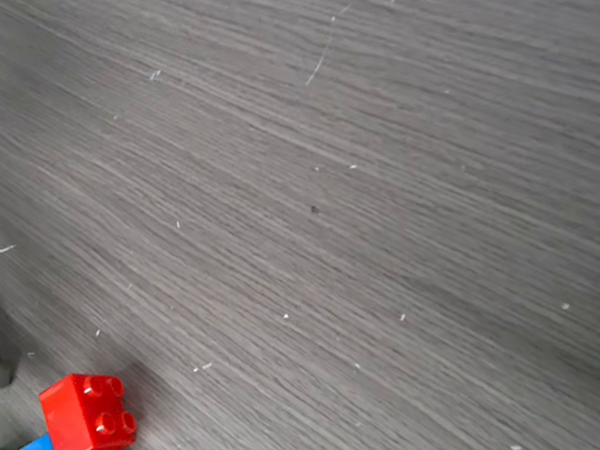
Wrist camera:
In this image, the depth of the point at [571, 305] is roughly 7.5 in.
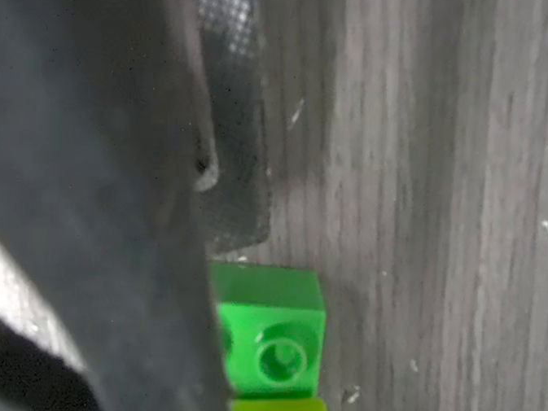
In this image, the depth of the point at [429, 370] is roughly 4.8 in.
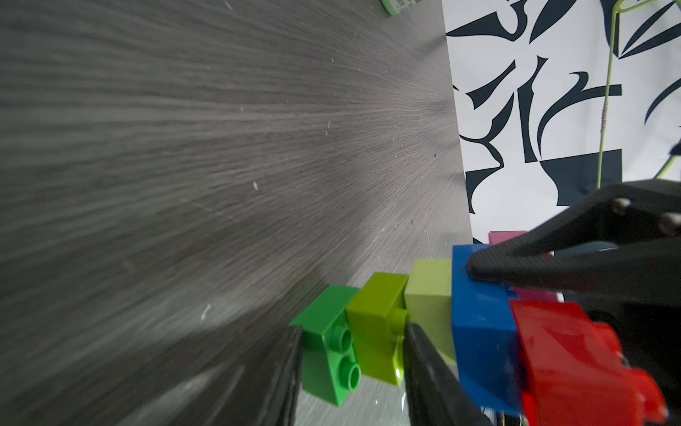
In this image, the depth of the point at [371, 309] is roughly 3.3 in.
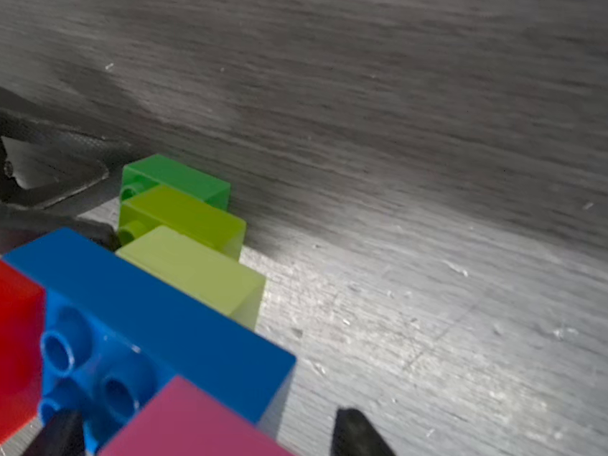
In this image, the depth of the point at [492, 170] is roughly 5.2 in.
